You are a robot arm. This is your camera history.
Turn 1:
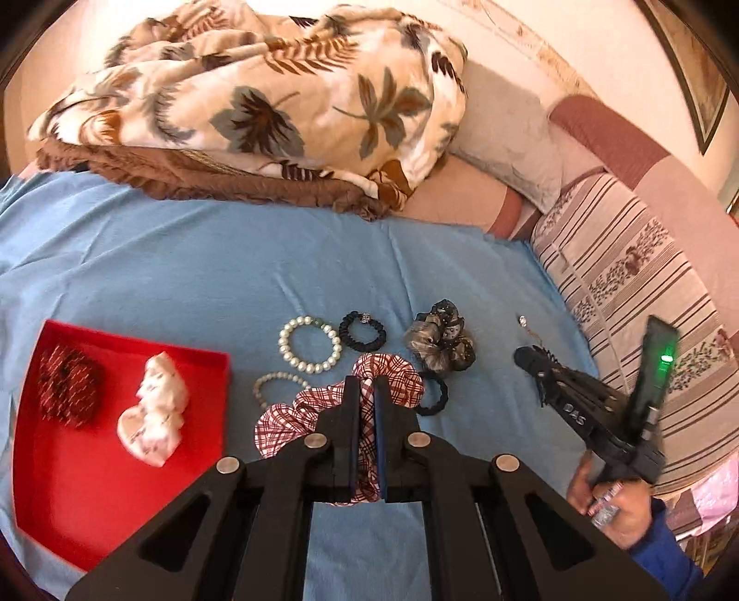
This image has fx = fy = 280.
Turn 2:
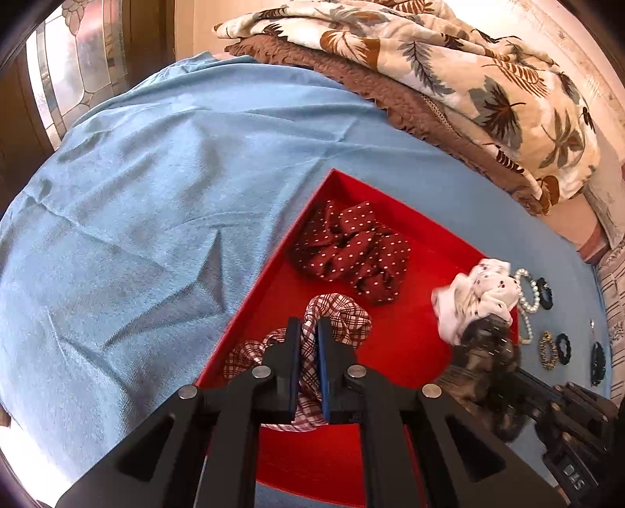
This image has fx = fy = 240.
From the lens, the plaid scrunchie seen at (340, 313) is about thirteen centimetres away.
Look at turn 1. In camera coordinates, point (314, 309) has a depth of thirty-four centimetres.
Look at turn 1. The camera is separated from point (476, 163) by forty-nine centimetres.
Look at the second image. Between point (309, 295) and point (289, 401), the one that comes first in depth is point (289, 401).
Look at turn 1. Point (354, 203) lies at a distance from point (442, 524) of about forty-nine centimetres.
